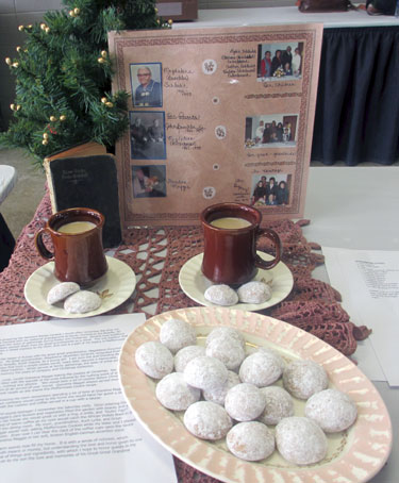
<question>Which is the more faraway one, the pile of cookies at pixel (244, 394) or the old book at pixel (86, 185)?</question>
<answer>the old book</answer>
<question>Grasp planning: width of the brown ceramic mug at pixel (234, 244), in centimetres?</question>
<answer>10.4cm</answer>
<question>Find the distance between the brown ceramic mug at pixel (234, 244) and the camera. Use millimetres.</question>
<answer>845mm</answer>
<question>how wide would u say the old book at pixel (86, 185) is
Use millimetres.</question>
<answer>109mm</answer>
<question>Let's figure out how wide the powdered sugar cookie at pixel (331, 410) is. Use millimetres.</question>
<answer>52mm</answer>
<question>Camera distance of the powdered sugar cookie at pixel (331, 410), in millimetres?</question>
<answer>673mm</answer>
